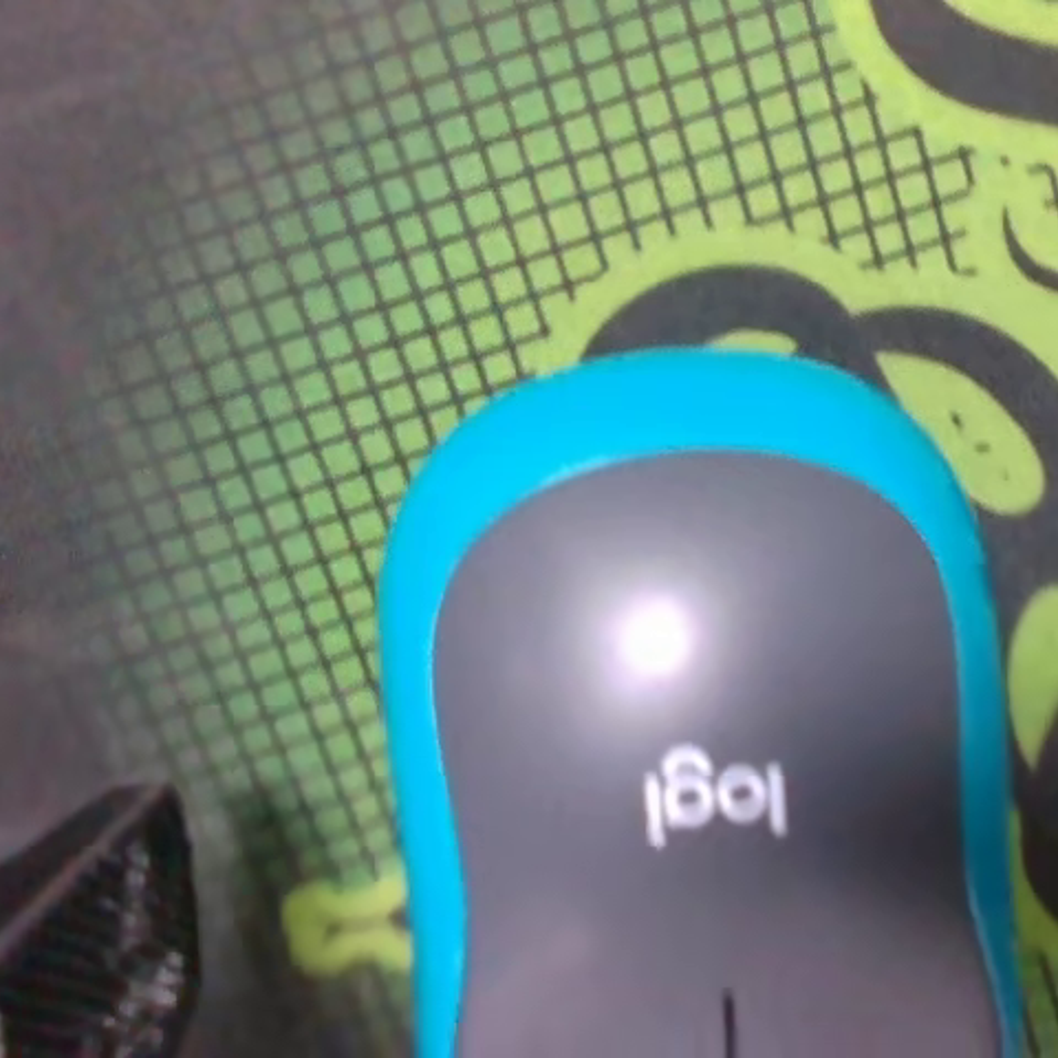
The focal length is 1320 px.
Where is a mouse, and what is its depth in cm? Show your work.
Location: (688, 644)
Endpoints: (385, 722), (1004, 695)
Span in the image = sqrt((1004 - 385)^2 + (722 - 695)^2) = 620 px
True span ≈ 5.3 cm
Depth = focal length * true span / span in the image = 1320 * 5.3 / 620 = 11.3 cm
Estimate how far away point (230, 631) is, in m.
0.14
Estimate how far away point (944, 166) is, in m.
0.13
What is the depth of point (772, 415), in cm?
11.2
